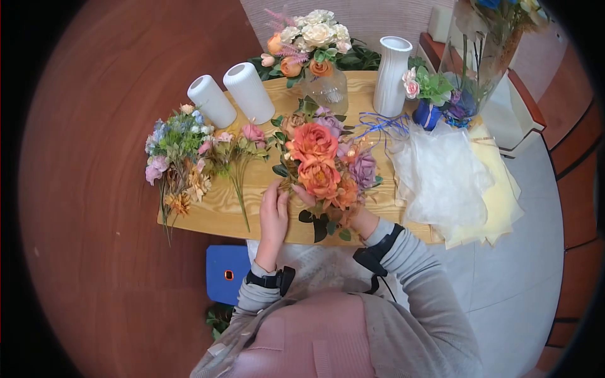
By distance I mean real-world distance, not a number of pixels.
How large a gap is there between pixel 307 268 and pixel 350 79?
648 mm

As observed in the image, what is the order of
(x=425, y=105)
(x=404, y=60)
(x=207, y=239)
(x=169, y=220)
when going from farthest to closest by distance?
(x=207, y=239), (x=169, y=220), (x=425, y=105), (x=404, y=60)

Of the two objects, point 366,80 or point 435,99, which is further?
point 366,80

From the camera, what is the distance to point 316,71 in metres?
0.35

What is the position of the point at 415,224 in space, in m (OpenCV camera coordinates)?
(0.238, 0.079, 0.407)

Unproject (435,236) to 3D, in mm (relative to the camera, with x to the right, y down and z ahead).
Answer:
(283, 107, 380)

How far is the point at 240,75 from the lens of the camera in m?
0.41

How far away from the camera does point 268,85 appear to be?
0.68 metres

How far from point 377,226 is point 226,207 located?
1.331 ft

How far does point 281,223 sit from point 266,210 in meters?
0.04

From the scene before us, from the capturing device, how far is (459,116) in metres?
0.46

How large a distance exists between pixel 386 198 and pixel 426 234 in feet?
0.44

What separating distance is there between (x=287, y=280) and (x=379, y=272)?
0.675ft

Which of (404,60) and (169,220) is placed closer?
(404,60)

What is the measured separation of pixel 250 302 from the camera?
345 mm

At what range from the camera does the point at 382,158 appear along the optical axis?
0.47m

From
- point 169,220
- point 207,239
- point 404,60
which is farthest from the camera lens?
point 207,239

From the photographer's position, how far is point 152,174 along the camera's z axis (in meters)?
0.47

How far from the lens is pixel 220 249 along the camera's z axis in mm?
798

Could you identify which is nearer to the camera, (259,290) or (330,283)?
(259,290)

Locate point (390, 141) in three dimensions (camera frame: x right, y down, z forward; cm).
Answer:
(20.6, -13.2, 48.4)

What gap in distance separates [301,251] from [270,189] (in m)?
0.29

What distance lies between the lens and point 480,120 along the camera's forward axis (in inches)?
17.03
